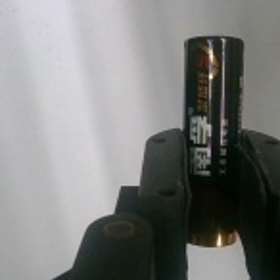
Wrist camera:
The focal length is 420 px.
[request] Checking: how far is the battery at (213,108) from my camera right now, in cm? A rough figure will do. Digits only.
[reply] 10
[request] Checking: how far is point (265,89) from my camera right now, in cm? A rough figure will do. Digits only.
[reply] 27
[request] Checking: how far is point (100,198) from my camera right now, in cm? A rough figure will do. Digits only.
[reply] 28
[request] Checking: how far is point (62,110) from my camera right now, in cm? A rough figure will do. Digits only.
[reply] 27
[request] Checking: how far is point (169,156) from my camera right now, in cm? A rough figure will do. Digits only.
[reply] 10
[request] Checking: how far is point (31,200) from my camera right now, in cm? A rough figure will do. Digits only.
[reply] 28
